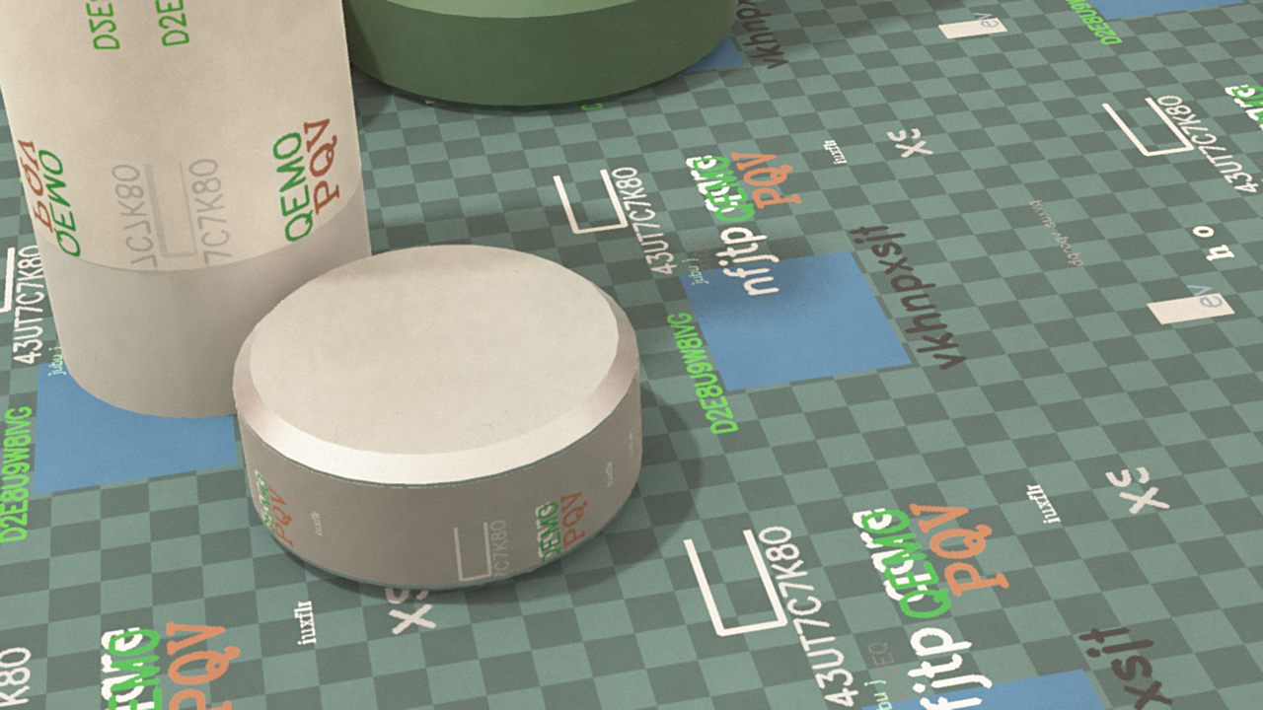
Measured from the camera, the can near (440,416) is 17 in away.
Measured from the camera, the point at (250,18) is 17 in away.
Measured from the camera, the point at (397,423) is 16 in away.
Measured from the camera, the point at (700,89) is 24 in away.
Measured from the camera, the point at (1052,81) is 24 in away.
